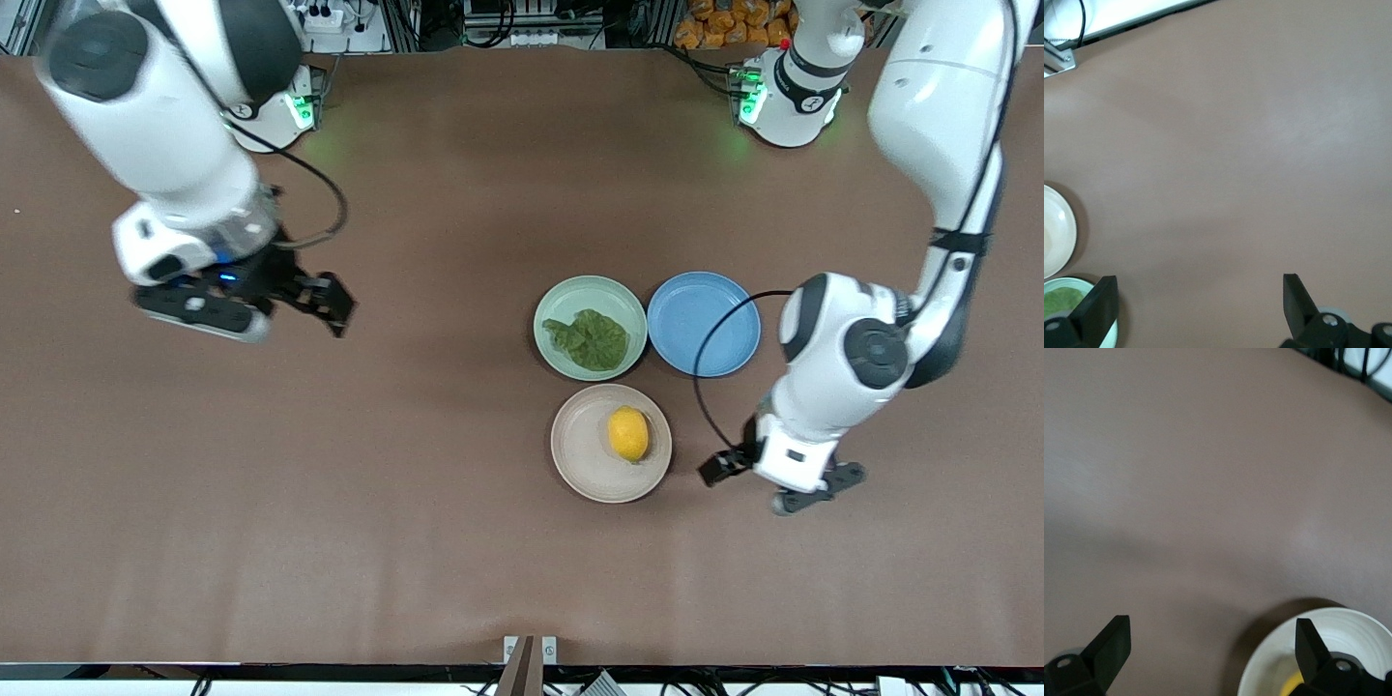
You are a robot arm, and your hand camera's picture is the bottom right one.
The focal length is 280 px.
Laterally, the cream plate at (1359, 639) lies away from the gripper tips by 5.9 inches right.
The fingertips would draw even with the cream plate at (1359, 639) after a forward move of 5.3 inches.
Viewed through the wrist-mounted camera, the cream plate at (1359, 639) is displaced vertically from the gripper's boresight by 2.9 inches down.
